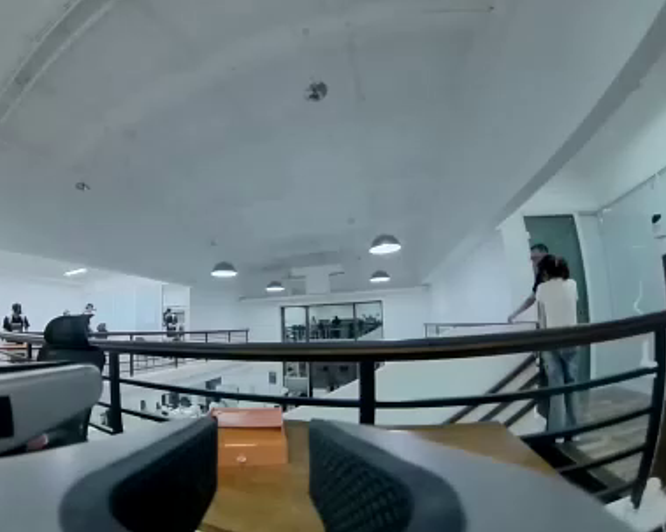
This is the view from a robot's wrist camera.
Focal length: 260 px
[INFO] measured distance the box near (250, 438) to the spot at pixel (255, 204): 3.85m.
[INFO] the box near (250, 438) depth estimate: 0.55m.
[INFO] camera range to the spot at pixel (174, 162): 2.82m.
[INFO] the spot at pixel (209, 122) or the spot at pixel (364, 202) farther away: The spot at pixel (364, 202).
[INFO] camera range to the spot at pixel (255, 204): 3.99m.
